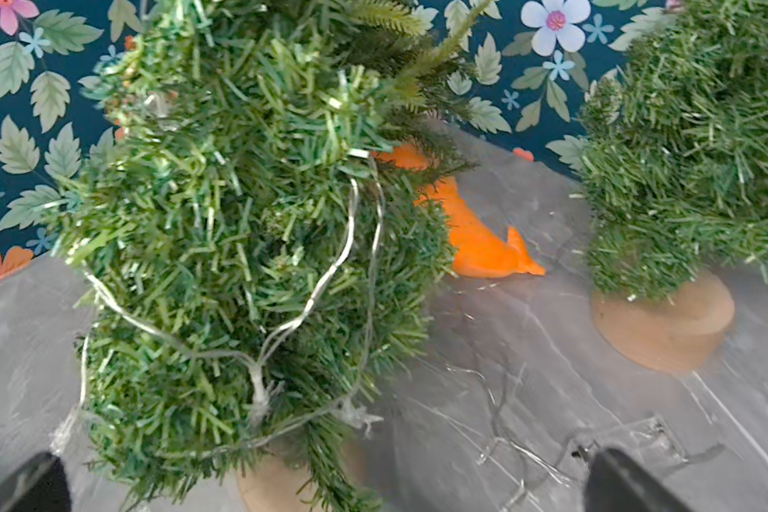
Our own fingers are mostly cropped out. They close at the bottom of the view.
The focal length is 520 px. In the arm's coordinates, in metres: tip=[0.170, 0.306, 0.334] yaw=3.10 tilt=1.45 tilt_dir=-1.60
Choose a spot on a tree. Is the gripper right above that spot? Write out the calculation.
Tree: at (748, 124)
Spot straight below the gripper: below the image
Offset right in the image ≈ 0.254 m
Offset up in the image ≈ 0.231 m
Image right, in the arm's axes = (cos(yaw), sin(yaw)) = (cos(3.10), sin(3.10)) = (-0.999, 0.042)
Image up, in the arm's axes = (-sin(yaw), cos(yaw)) = (-0.042, -0.999)
Move = offset right * image right + offset up * image up = 0.254 * (-0.999, 0.042) + 0.231 * (-0.042, -0.999) = (-0.263, -0.220) m
Target = tip + move = (0.170, 0.306) + (-0.263, -0.220) = (-0.093, 0.086) m
Distance to move = sqrt((-0.263)^2 + (-0.220)^2) = 0.343 m
Lined up (within 0.02 m)? 0.343 >= 0.02, so no
